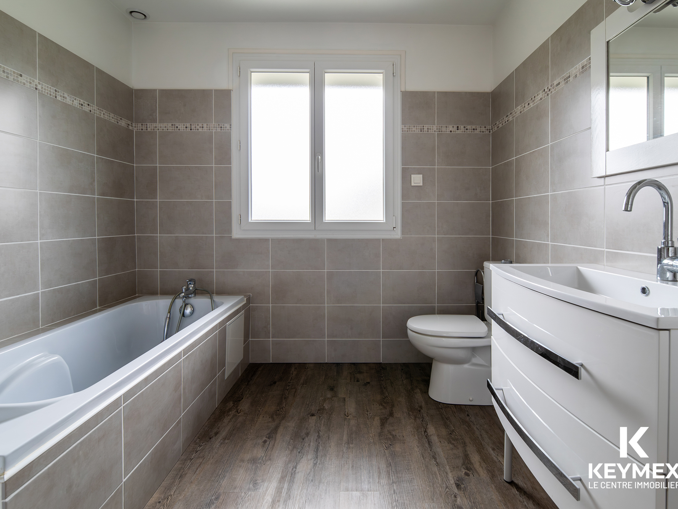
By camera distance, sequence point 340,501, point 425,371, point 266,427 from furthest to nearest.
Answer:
point 425,371
point 266,427
point 340,501

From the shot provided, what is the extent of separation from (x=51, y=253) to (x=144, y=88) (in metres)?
1.38

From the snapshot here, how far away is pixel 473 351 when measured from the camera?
217cm

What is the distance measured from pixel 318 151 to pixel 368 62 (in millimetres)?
708

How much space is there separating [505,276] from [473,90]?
6.21 ft

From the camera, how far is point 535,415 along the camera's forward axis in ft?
3.65

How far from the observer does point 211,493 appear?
1.38 metres

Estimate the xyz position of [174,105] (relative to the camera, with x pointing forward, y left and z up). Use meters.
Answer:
(2.61, 1.17, 1.05)

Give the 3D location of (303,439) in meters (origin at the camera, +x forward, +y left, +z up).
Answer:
(1.75, 0.17, -0.87)

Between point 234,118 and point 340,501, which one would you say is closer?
point 340,501

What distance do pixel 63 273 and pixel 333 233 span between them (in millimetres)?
1633

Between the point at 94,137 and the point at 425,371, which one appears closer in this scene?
the point at 94,137

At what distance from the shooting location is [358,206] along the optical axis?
2702 millimetres

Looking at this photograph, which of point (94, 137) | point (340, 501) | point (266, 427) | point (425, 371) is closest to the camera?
point (340, 501)

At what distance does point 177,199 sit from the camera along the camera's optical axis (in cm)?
263

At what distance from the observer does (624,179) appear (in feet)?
4.81

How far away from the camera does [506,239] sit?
2.47 metres

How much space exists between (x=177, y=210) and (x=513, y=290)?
2261 mm

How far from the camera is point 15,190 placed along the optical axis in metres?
1.66

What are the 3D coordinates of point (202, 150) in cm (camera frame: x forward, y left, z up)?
(262, 97, 74)

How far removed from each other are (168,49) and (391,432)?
2.83 m

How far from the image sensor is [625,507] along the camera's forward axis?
0.76 metres
